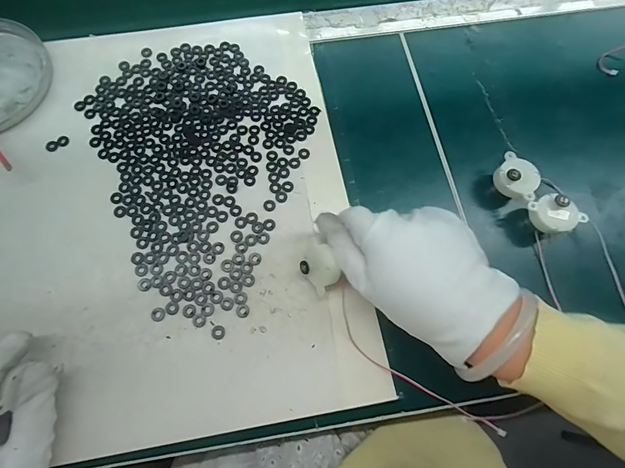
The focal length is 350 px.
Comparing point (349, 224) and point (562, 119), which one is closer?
point (349, 224)

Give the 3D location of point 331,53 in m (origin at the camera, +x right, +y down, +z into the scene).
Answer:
(0.019, -0.187, 0.354)

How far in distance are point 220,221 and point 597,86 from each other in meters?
0.389

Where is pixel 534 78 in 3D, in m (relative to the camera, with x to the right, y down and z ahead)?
(0.217, -0.155, 0.363)

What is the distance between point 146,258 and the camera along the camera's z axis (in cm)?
28.4

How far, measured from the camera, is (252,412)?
0.268m

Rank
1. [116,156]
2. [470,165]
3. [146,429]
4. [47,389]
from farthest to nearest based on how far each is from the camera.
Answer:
1. [470,165]
2. [116,156]
3. [146,429]
4. [47,389]

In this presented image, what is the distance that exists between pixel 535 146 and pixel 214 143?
0.989 ft

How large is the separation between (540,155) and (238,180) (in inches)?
11.10

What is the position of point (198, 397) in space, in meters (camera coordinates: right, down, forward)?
(-0.087, 0.121, 0.266)

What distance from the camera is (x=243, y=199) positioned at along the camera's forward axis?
30.8cm

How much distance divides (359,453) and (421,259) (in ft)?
0.616

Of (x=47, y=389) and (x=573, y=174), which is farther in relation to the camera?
(x=573, y=174)

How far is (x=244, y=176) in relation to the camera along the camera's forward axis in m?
0.313

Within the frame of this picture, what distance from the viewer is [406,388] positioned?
11.24 inches

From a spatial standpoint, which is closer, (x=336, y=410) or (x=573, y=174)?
(x=336, y=410)

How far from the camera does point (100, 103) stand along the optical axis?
0.314 m

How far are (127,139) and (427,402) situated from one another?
0.334 m

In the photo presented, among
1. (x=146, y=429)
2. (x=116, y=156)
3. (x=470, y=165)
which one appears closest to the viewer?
(x=146, y=429)

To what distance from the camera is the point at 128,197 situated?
11.61 inches

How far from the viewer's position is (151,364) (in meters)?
0.267

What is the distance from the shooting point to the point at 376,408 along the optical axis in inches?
11.00

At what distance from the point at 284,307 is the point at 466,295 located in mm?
132
